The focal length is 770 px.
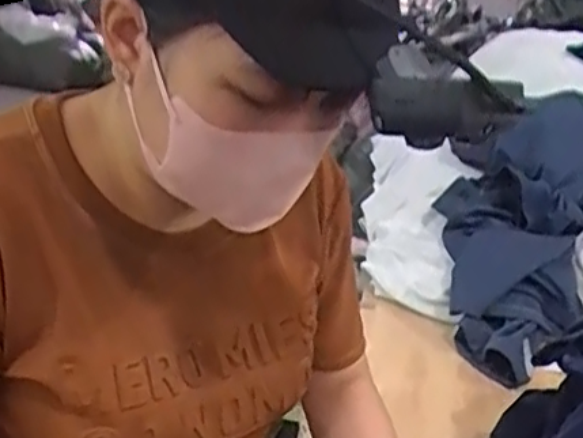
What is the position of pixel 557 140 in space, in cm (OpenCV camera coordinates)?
(43.5, -12.8, 125.9)

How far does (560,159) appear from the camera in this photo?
49.40 inches

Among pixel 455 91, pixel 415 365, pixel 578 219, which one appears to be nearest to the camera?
pixel 455 91

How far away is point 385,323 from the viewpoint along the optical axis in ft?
3.78

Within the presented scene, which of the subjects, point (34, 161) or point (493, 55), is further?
point (493, 55)

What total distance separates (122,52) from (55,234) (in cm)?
17.4

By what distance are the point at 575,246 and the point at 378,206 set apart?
1.272 ft

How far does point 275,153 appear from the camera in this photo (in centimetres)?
45.8

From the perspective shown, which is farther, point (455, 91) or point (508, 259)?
point (508, 259)

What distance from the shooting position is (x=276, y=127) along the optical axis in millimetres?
443

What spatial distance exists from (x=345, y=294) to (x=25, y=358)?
0.944 ft

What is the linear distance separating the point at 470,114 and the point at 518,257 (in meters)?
0.81

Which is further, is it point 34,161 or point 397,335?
point 397,335

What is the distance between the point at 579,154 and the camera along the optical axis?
4.118 feet

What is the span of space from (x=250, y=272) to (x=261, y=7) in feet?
0.78

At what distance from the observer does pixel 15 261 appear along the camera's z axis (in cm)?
54.8

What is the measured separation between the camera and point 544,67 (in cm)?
155.6

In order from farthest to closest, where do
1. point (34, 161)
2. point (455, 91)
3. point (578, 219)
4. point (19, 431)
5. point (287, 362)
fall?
point (578, 219) > point (287, 362) > point (19, 431) > point (34, 161) > point (455, 91)

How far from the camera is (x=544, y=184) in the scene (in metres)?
1.22

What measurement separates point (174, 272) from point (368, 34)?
0.25 meters

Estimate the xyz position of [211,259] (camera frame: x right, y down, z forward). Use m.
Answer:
(-0.058, 0.029, 0.563)

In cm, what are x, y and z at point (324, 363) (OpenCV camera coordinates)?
(2.9, 13.1, 69.8)

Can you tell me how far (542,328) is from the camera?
107.4 centimetres
